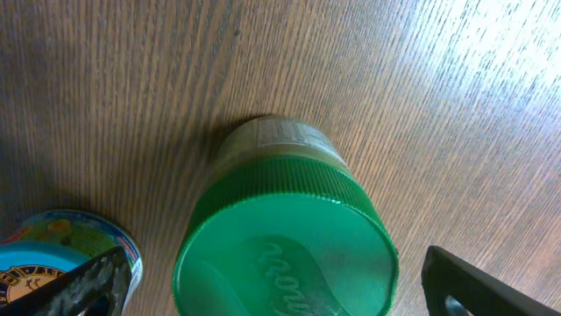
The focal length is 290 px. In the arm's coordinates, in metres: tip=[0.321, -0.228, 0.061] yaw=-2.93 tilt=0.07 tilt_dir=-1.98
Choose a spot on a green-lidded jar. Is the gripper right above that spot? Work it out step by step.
Green-lidded jar: at (289, 253)
Where the gripper would land: (277, 261)
Gap right in the picture ≈ 0.002 m
Gap up in the picture ≈ 0.016 m
Picture right, in the arm's axes = (cos(yaw), sin(yaw)) = (cos(-2.93), sin(-2.93)) = (-0.978, -0.210)
Picture up, in the arm's axes = (-sin(yaw), cos(yaw)) = (0.210, -0.978)
Move = gap right × picture right + gap up × picture up = 0.002 × (-0.978, -0.210) + 0.016 × (0.210, -0.978) = (0.001, -0.016) m
New position = tip + move = (0.321, -0.228) + (0.001, -0.016) = (0.322, -0.244) m
Length of the move = √(0.001² + (-0.016)²) = 0.016 m
Lined up (within 0.02 m)? 0.016 < 0.02, so yes
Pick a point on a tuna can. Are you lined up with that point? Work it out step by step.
Tuna can: at (63, 236)
Where the gripper would land: (277, 261)
Gap right in the picture ≈ -0.106 m
Gap up in the picture ≈ -0.023 m (as if seen from straight overhead; perspective puts the point's pixel above the landing spot)
Picture right, in the arm's axes = (cos(yaw), sin(yaw)) = (cos(-2.93), sin(-2.93)) = (-0.978, -0.210)
Picture up, in the arm's axes = (-sin(yaw), cos(yaw)) = (0.210, -0.978)
Move = gap right × picture right + gap up × picture up = -0.106 × (-0.978, -0.210) + (-0.023) × (0.210, -0.978) = (0.099, 0.045) m
New position = tip + move = (0.321, -0.228) + (0.099, 0.045) = (0.420, -0.183) m
Length of the move = √(0.099² + 0.045²) = 0.109 m
Lined up (within 0.02 m)? 0.109 ≥ 0.02, so no
